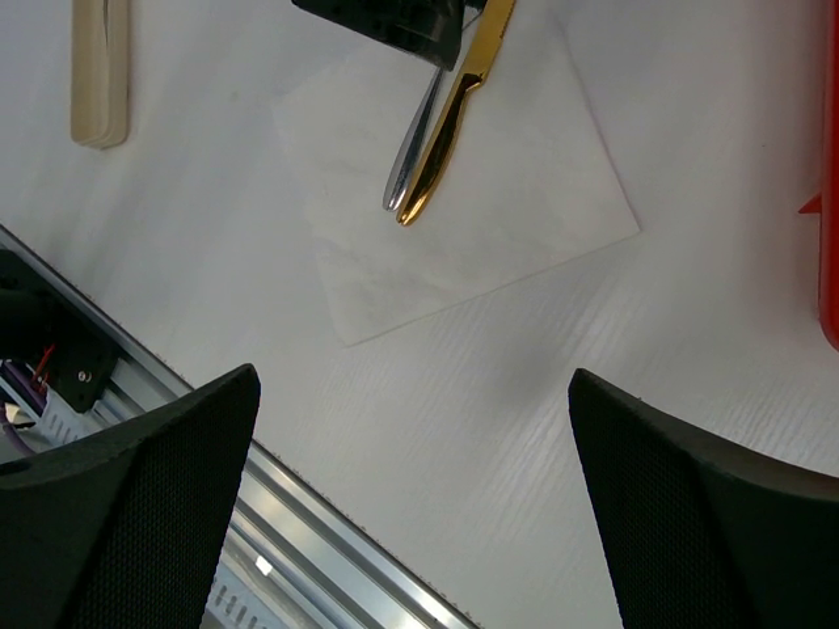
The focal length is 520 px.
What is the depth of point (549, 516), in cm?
29.7
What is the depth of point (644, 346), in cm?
28.3
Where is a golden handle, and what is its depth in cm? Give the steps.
Pixel: (433, 164)
Edge pixels: (405, 226), (472, 74)
Size in the image = √((472 - 405)² + (226 - 74)²) = 166 px
Actual size ≈ 10.6 cm
Depth = focal length × actual size / size in the image = 520 × 10.6 / 166 = 33.2 cm
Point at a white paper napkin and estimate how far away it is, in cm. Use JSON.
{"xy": [528, 199], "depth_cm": 31.1}
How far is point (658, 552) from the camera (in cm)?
9.2
